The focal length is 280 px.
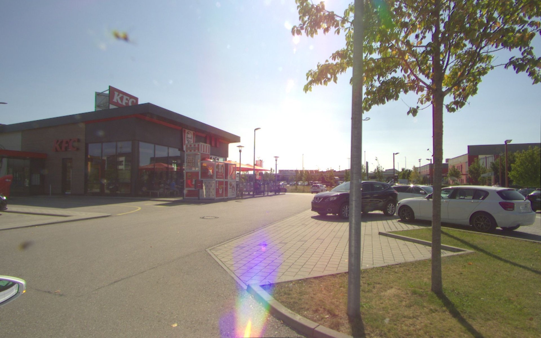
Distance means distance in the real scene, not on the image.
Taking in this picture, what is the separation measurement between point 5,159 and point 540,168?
49135 mm

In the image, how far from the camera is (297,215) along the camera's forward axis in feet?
43.5

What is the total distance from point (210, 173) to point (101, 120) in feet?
34.4

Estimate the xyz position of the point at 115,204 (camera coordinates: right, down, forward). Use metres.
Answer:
(-8.82, 1.64, 15.71)

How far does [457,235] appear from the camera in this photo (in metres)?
7.74

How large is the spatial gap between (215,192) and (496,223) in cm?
1443

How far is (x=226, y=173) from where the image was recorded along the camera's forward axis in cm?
1970

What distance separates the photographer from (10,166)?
83.7 feet

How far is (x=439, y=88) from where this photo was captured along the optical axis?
3509 mm

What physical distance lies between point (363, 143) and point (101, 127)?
23.7 metres

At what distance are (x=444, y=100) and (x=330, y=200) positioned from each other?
8.30 m

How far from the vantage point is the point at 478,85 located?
361cm

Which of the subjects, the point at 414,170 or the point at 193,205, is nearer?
the point at 193,205

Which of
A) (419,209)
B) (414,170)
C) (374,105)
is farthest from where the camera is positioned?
(414,170)

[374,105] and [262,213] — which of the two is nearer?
[374,105]

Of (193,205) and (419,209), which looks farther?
(193,205)

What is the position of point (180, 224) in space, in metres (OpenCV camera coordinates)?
(-3.09, 1.64, 9.45)

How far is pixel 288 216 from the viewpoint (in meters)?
12.5

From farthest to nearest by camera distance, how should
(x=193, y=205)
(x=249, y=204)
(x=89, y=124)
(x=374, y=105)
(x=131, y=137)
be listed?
1. (x=89, y=124)
2. (x=131, y=137)
3. (x=249, y=204)
4. (x=193, y=205)
5. (x=374, y=105)

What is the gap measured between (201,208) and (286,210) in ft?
14.9

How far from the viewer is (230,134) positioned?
3132 centimetres

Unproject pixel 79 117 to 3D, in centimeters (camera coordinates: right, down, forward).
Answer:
(-1522, -435, 2201)

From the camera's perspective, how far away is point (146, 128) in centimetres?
2134
